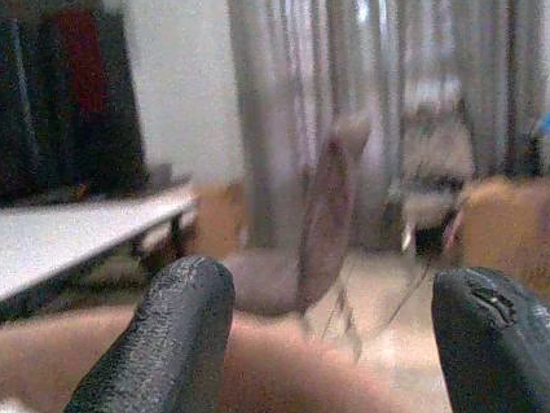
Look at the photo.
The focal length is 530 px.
Of the spot at (275, 367) and the spot at (155, 345), which is a longer way from the camera?
The spot at (275, 367)
Would you say the spot at (123, 383) sits under 3 centimetres away from the camera?
No
Of the two, the spot at (483, 307) and the spot at (344, 166), which one is farther back?
The spot at (344, 166)
Give me the depth of the spot at (188, 352). (Unit: cm) Roughly is fine. Say it as you would aloud.
Seven centimetres
I want to know how far the spot at (123, 383) is from the spot at (344, 166). (Unit: cm) Roughly is fine. Say it as you would aloud.
One hundred twenty-seven centimetres
